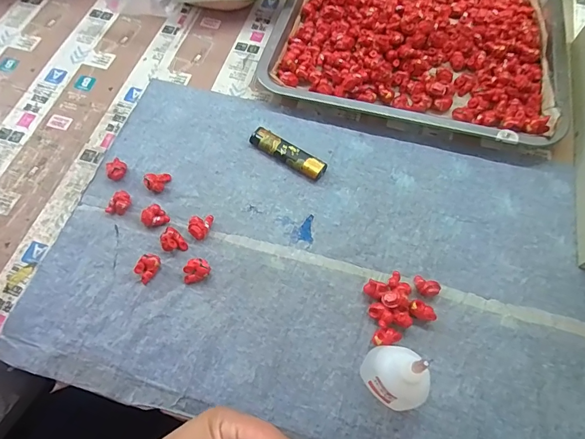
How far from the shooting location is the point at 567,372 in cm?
30.1

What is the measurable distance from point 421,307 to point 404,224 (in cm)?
7.8

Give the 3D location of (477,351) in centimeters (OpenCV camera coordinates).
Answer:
(14.5, 10.3, 30.9)

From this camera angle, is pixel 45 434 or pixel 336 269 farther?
pixel 45 434

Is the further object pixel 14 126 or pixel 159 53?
pixel 159 53

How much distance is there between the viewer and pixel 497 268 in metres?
0.339

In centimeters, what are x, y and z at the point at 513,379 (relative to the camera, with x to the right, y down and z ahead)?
(16.7, 12.1, 29.8)

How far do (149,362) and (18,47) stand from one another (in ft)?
1.310

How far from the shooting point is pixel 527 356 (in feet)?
1.004

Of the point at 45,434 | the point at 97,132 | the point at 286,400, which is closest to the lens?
the point at 286,400

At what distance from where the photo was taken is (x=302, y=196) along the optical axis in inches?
14.58

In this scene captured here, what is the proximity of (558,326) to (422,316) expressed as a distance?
0.110 m

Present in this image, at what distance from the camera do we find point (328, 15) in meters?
0.458

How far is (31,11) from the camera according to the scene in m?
0.480

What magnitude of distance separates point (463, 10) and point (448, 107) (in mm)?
153

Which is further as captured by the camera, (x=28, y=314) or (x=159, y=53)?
(x=159, y=53)

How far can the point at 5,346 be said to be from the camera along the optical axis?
311 millimetres

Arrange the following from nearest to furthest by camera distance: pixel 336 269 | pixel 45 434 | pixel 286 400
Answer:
pixel 286 400 < pixel 336 269 < pixel 45 434

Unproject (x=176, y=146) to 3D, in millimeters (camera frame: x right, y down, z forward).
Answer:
(-116, -73, 397)

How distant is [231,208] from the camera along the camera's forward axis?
366 mm

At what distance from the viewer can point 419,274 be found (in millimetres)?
335

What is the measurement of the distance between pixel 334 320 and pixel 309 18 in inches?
13.76

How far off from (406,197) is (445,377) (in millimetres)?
157
